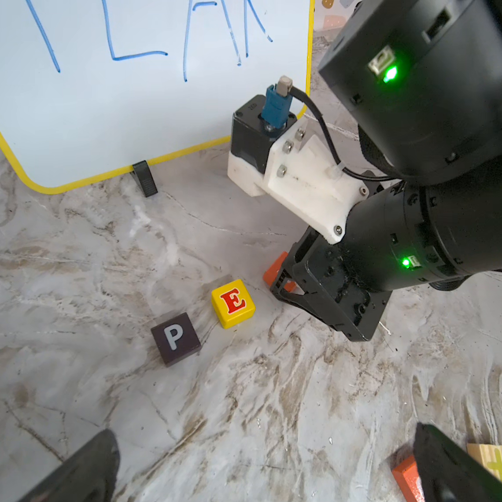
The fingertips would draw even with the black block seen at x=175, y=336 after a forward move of 0.12 meters.
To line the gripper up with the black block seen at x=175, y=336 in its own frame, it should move 0.07 meters to the left and 0.06 meters down.
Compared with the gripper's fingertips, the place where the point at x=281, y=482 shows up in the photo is lower.
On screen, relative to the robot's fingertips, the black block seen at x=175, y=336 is higher.
